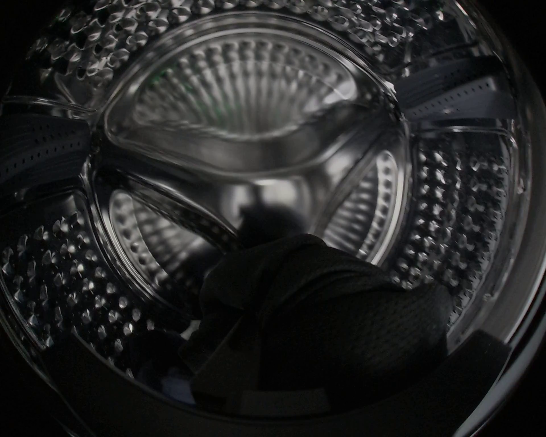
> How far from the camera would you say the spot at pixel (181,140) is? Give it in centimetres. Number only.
12.3
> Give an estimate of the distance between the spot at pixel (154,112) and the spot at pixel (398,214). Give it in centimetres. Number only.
38.9
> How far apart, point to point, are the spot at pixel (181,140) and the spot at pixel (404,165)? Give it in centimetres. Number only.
32.8
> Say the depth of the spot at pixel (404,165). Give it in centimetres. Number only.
19.4
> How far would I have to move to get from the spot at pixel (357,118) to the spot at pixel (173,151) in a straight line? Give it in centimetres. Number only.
21.8
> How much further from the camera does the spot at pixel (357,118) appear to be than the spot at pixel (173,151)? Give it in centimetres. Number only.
2.4
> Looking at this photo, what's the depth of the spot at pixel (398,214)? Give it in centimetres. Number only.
21.5
